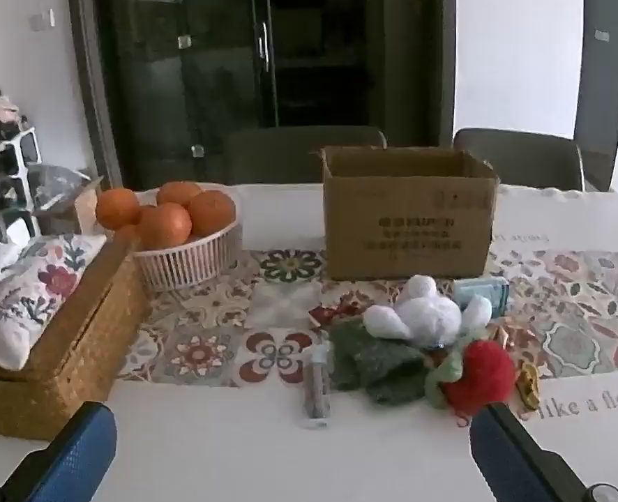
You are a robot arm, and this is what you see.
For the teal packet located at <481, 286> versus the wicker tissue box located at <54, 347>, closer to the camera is the wicker tissue box.
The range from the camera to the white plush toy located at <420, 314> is 17.7 inches.
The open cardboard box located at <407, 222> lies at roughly 21.8 inches from the camera.
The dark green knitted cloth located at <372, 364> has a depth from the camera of 16.4 inches.
